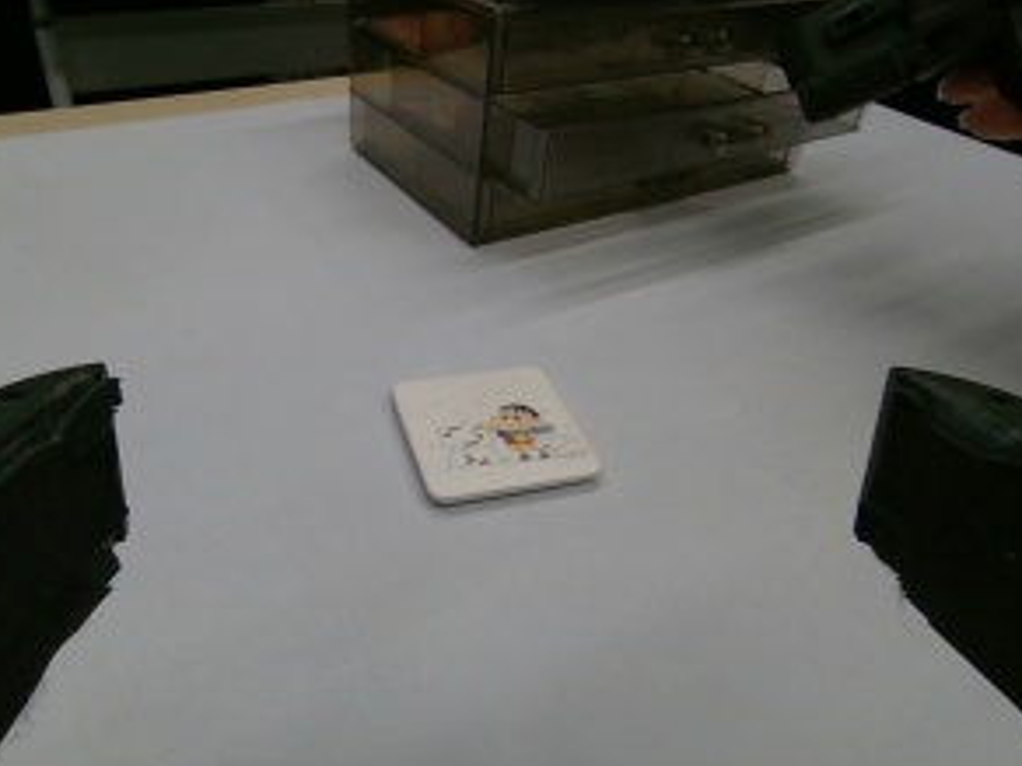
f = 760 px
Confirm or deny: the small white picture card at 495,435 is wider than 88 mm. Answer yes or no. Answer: no
